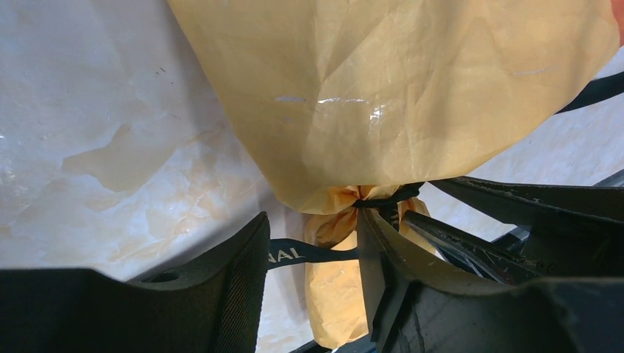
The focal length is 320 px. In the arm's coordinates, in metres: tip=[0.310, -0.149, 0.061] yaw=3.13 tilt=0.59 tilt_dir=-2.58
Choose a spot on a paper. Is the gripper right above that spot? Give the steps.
Paper: pixel (383, 88)
Where the gripper would land: (277, 172)
Error right in the picture: about 0.000 m
Error up in the picture: about 0.070 m
Picture right, in the arm's axes = (cos(yaw), sin(yaw)) = (cos(3.13), sin(3.13)) = (-1.000, 0.012)
Picture up, in the arm's axes = (-sin(yaw), cos(yaw)) = (-0.012, -1.000)
Move = error right * picture right + error up * picture up = 0.000 * (-1.000, 0.012) + 0.070 * (-0.012, -1.000) = (-0.001, -0.070) m
Target = tip + move = (0.310, -0.149) + (-0.001, -0.070) = (0.309, -0.219) m
Length of the move = sqrt((-0.001)^2 + (-0.070)^2) = 0.070 m
Lined up (within 0.02 m)? 0.070 >= 0.02, so no
